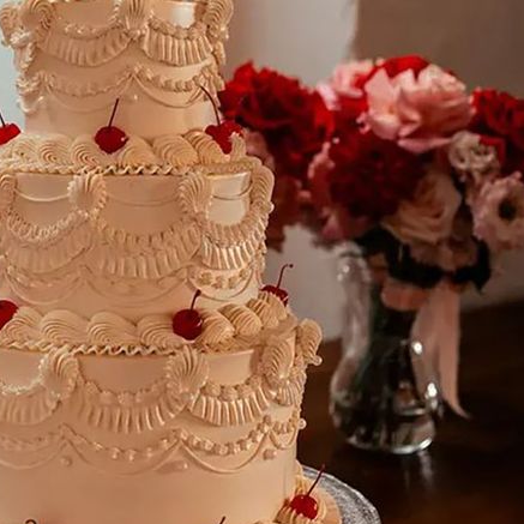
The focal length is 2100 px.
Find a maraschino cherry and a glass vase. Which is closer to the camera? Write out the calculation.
Maraschino cherry: pixel (221, 127), depth: about 141.1 cm
Glass vase: pixel (380, 369), depth: about 186.1 cm
Comparison: 141.1 < 186.1
Answer: maraschino cherry
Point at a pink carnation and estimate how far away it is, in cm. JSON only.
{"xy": [417, 108], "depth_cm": 175.3}
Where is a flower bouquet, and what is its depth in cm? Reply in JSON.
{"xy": [401, 217], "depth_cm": 176.5}
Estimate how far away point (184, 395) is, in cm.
134.8
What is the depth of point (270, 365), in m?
1.383
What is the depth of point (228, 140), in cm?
140.8
